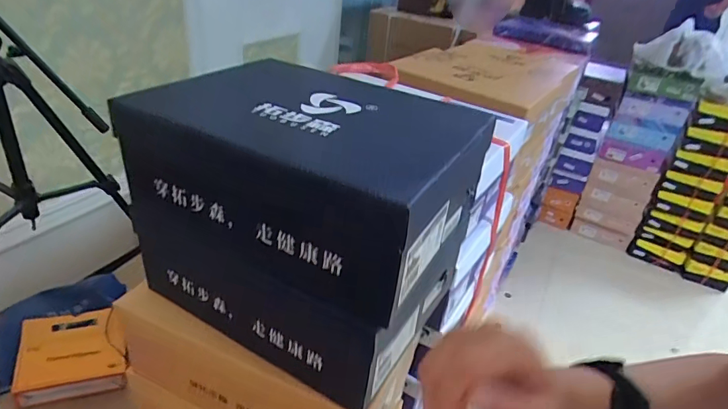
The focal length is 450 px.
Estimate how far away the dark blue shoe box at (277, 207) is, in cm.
44.5
